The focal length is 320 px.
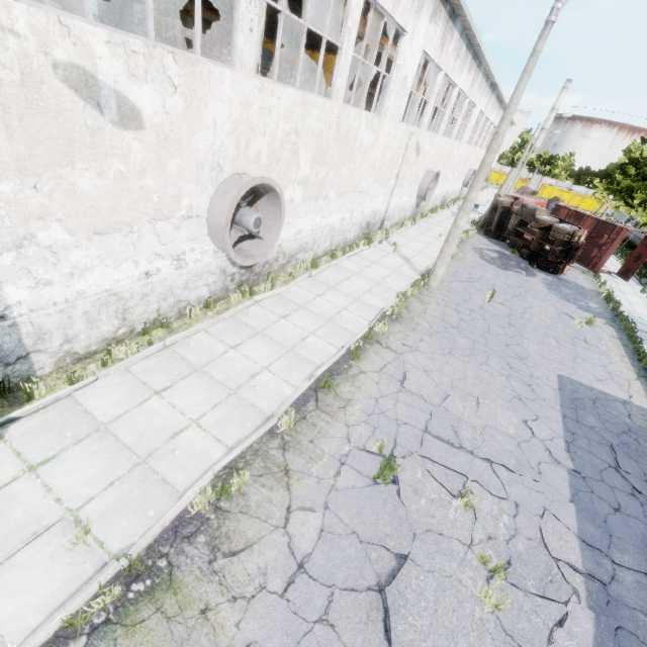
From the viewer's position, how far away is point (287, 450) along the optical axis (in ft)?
19.1

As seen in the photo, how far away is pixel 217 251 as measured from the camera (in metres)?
8.31

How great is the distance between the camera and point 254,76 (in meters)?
7.09

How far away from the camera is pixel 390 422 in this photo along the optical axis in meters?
6.92

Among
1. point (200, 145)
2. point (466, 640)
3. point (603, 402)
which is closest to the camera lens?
point (466, 640)

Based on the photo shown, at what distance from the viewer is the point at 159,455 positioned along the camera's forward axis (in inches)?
206

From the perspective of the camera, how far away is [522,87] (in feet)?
32.6

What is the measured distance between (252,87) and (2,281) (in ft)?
19.5

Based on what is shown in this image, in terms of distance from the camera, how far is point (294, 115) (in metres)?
8.49

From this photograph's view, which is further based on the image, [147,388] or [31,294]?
[147,388]

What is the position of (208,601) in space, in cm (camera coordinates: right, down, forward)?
(-138, 335, 390)

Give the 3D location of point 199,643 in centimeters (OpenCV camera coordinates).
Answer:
(-138, 355, 359)

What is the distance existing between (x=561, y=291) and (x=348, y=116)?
1445 cm

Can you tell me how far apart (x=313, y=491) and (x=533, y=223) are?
2189cm

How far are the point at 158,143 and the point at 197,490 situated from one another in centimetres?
593

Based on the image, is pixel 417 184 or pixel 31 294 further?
pixel 417 184

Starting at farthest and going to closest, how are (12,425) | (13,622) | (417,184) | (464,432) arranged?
(417,184) → (464,432) → (12,425) → (13,622)

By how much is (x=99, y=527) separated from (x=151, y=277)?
462 cm

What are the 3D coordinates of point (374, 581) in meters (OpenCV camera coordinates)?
(0.69, 3.48, 4.36)

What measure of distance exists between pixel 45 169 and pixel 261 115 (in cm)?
467

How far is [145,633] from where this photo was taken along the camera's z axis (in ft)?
11.7

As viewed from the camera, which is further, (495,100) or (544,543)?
(495,100)

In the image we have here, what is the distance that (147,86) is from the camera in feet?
17.3
